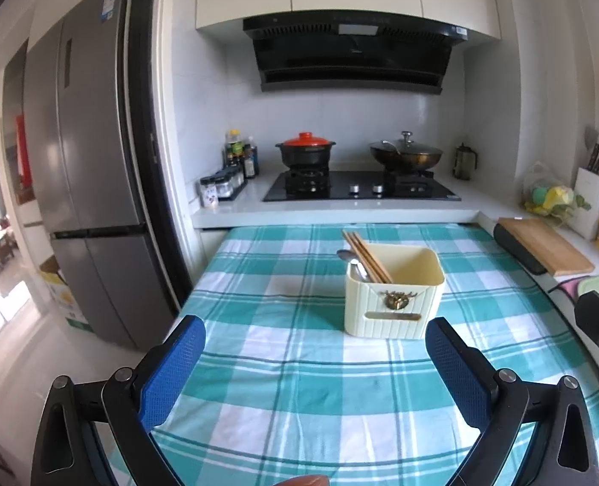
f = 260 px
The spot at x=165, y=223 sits eight hundred twenty-two millimetres from the camera.
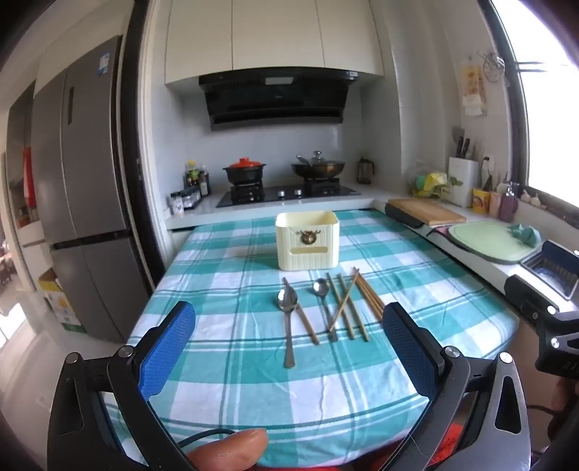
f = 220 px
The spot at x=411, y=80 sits nine hundred millimetres from the camera.
